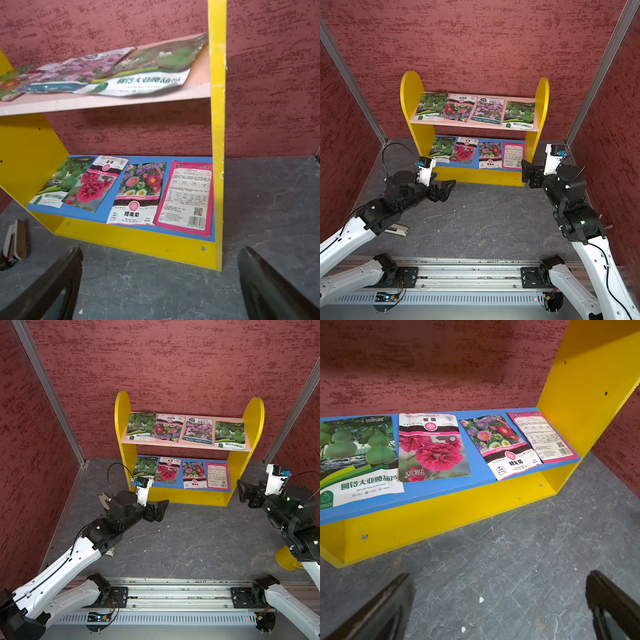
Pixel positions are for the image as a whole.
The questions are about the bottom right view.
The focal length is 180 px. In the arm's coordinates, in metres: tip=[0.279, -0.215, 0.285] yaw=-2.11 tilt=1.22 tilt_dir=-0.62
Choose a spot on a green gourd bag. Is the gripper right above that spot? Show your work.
Green gourd bag: at (350, 458)
Spot straight below the gripper: (460, 631)
Offset right in the picture ≈ -0.201 m
Offset up in the picture ≈ 0.178 m
Picture right, in the arm's axes = (cos(yaw), sin(yaw)) = (cos(-2.11), sin(-2.11)) = (-0.513, -0.858)
Picture up, in the arm's axes = (-sin(yaw), cos(yaw)) = (0.858, -0.513)
Move = offset right × picture right + offset up × picture up = -0.201 × (-0.513, -0.858) + 0.178 × (0.858, -0.513) = (0.256, 0.081) m
New position = tip + move = (0.279, -0.215) + (0.256, 0.081) = (0.535, -0.134) m
Length of the move = √(0.256² + 0.081²) = 0.269 m
Lined up (within 0.02 m)? 0.269 ≥ 0.02, so no
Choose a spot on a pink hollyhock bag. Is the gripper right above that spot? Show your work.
Pink hollyhock bag: at (430, 450)
Spot straight below the gripper: (460, 631)
Offset right in the picture ≈ -0.097 m
Offset up in the picture ≈ 0.224 m
Picture right, in the arm's axes = (cos(yaw), sin(yaw)) = (cos(-2.11), sin(-2.11)) = (-0.513, -0.858)
Picture up, in the arm's axes = (-sin(yaw), cos(yaw)) = (0.858, -0.513)
Move = offset right × picture right + offset up × picture up = -0.097 × (-0.513, -0.858) + 0.224 × (0.858, -0.513) = (0.242, -0.032) m
New position = tip + move = (0.279, -0.215) + (0.242, -0.032) = (0.521, -0.247) m
Length of the move = √(0.242² + (-0.032)²) = 0.244 m
Lined up (within 0.02 m)? 0.244 ≥ 0.02, so no
